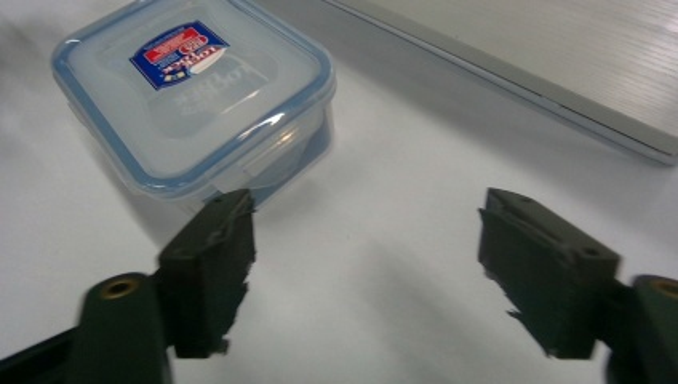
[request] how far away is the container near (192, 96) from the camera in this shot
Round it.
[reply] 14 cm
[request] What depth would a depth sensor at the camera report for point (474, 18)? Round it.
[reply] 20 cm
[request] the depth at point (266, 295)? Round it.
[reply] 15 cm
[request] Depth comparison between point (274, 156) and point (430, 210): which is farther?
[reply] point (430, 210)
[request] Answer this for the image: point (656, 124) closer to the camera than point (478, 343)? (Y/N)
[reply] N
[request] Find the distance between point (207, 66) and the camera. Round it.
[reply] 15 cm
